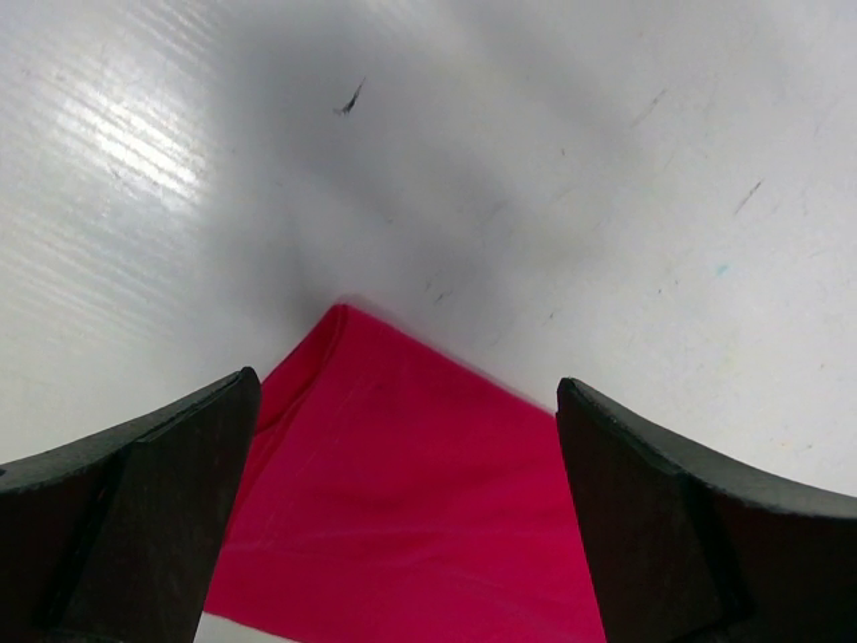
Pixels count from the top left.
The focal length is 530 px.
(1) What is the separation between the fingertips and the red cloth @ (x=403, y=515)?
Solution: 13.6 centimeters
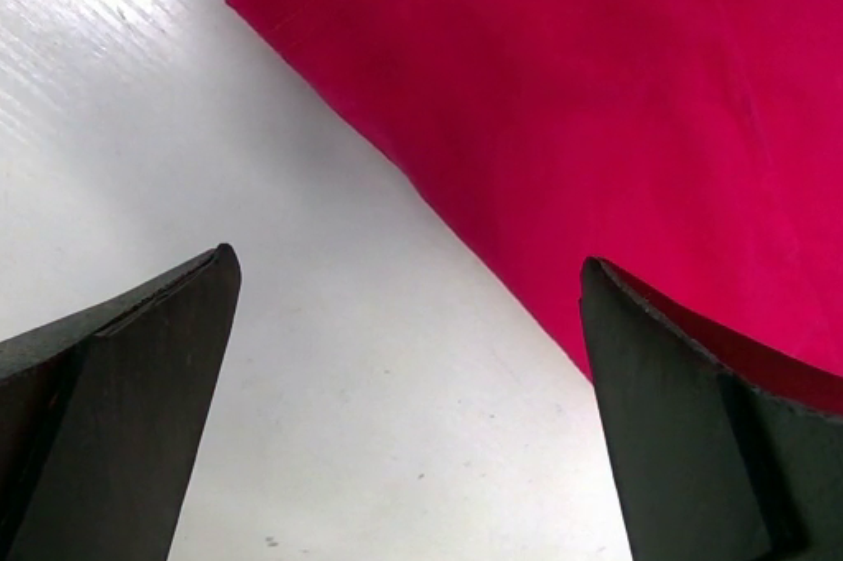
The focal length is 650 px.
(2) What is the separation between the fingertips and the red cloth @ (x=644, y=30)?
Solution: 12.4 centimeters
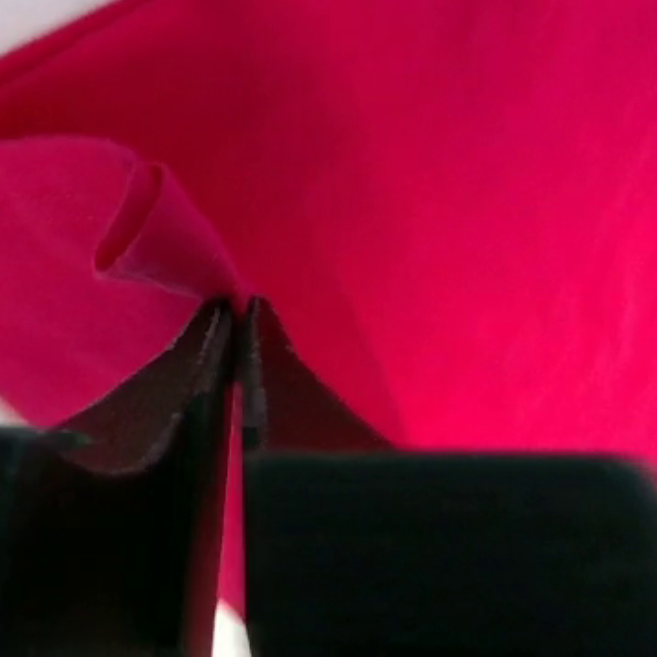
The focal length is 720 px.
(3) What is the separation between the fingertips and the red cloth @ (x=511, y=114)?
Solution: 11.2 centimeters
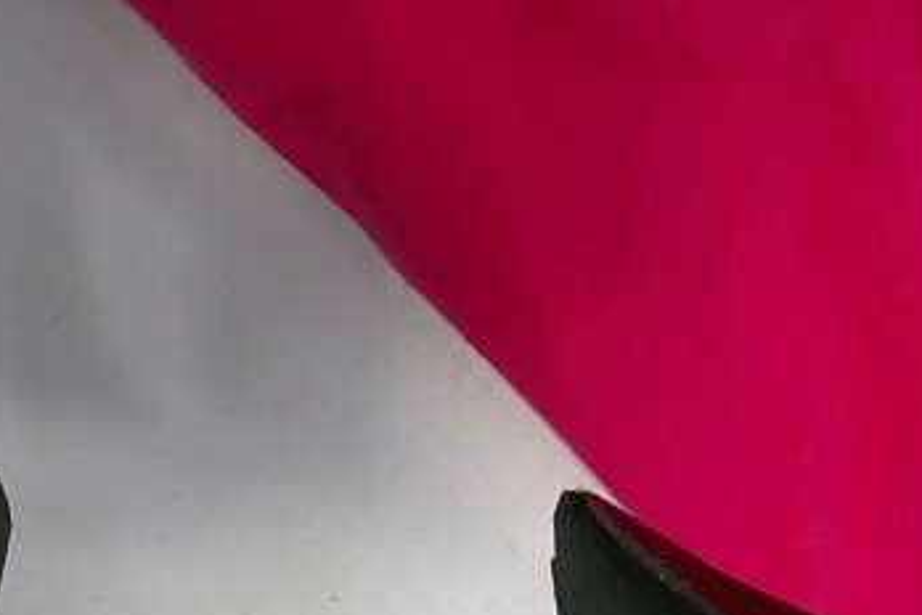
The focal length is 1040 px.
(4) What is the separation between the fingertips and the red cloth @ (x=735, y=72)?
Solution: 12.9 centimeters
